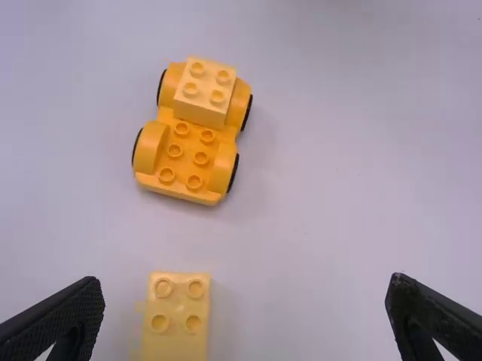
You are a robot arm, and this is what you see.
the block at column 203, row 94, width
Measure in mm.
About 32 mm.
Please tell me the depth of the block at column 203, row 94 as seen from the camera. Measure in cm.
About 17.7 cm.
